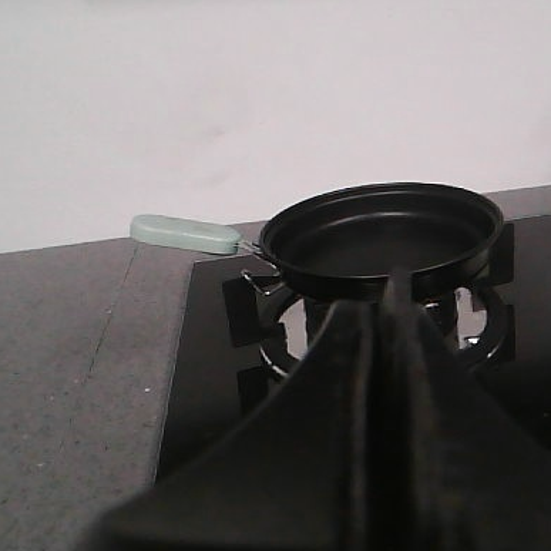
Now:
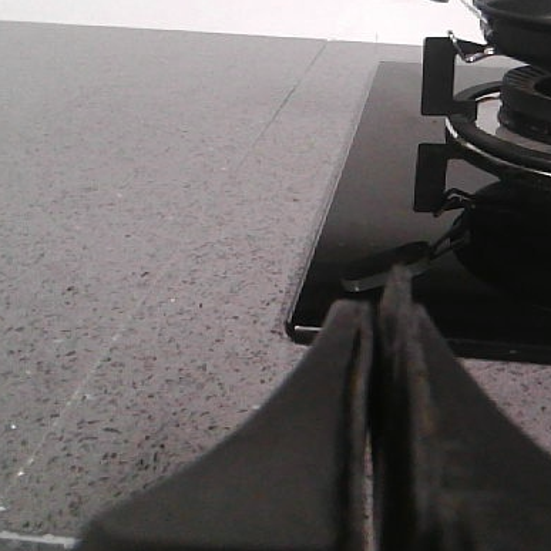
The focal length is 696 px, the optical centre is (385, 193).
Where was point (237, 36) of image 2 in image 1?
[41, 252]
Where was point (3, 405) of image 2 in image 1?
out of view
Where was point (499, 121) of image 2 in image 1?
[306, 336]
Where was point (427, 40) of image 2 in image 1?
[225, 284]
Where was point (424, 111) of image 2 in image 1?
[235, 343]
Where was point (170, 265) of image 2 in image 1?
out of view
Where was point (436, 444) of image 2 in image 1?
on the gripper
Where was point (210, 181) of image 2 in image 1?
[28, 487]
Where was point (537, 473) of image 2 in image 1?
on the gripper
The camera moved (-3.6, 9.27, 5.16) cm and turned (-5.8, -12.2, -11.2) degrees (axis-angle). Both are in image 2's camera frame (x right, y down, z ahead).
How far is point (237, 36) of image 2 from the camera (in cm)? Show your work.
In image 1: (41, 252)
Lens distortion: small
Corrected for the turn = (41, 252) rotated by (5.8, 12.2, 11.2) degrees = (211, 131)
Disparity in y = 131 - 36 = 95 px
Pixels from centre = 131 - 193 = -62 px
Depth = (focal length * move down - pixels from centre * move ahead) / disparity = (696 * 9.27 - (-62) * 5.16) / 95 = (6451.92 - (-319.92)) / 95 = 6771.84 / 95 = 71.3 cm
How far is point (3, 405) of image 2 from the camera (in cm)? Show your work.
In image 1: out of view, so can't triangulate
Depth by eye ≈ 21.9 cm
